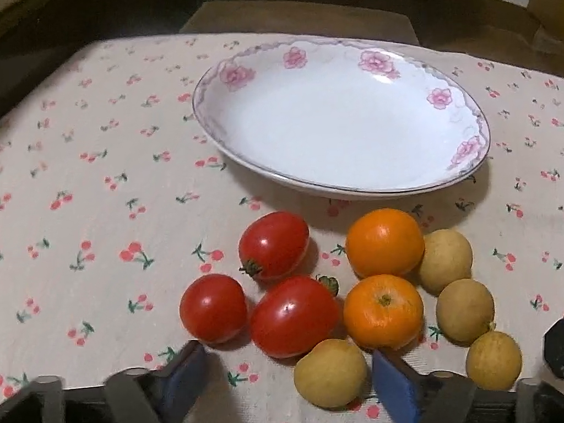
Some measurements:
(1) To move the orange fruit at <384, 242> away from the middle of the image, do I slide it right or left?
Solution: right
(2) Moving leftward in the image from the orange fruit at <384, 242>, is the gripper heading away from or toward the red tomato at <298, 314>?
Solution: toward
